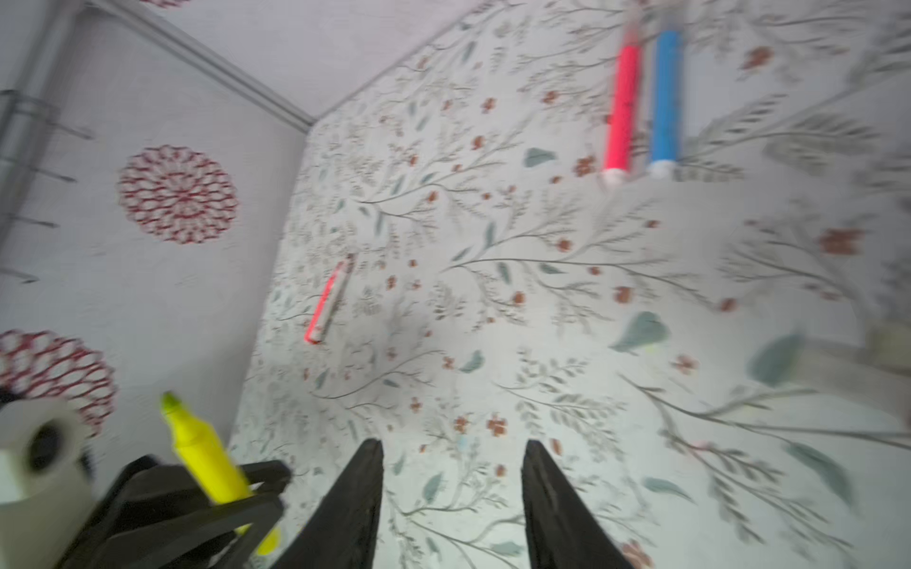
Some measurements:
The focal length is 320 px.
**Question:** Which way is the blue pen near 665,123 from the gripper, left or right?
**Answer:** right

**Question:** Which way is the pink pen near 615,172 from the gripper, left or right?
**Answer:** right

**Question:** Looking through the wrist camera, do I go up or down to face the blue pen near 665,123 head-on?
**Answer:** up

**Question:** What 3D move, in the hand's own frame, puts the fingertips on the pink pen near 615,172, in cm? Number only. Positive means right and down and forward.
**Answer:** 11.6, -4.8, 16.5

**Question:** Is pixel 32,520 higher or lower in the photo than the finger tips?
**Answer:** lower

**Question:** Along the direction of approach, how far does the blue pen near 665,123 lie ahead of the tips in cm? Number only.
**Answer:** 16.2

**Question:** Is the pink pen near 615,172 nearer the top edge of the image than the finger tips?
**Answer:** yes

